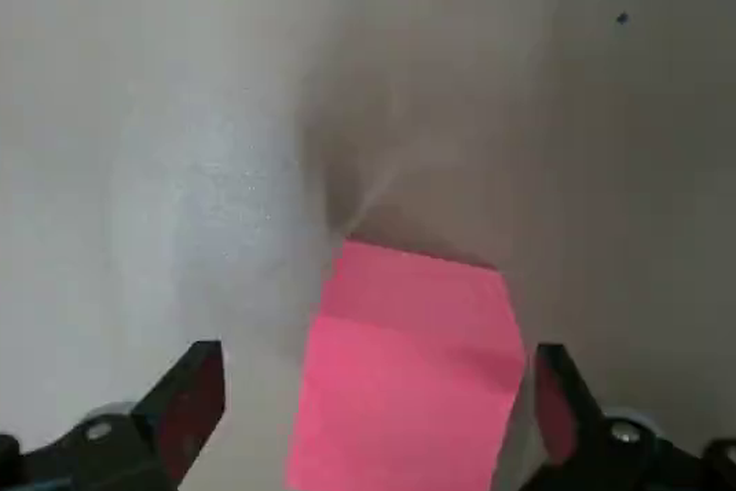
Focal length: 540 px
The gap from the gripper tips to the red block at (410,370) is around 18 mm.
